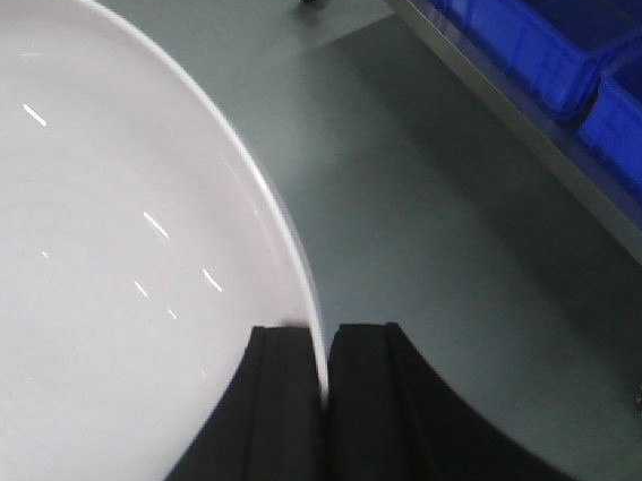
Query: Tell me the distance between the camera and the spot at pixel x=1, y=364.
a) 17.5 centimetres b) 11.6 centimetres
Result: a) 17.5 centimetres
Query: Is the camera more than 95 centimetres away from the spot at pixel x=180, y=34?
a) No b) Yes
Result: b) Yes
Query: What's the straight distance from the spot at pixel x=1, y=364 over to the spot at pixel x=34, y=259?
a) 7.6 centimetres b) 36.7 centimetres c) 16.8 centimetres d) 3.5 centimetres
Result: d) 3.5 centimetres
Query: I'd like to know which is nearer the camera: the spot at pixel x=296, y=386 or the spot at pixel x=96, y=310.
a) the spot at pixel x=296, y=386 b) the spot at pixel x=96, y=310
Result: a) the spot at pixel x=296, y=386
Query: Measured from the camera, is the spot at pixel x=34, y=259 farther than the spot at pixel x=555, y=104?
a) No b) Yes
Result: a) No
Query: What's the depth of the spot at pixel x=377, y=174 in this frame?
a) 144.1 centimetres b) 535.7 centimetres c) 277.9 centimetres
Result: a) 144.1 centimetres
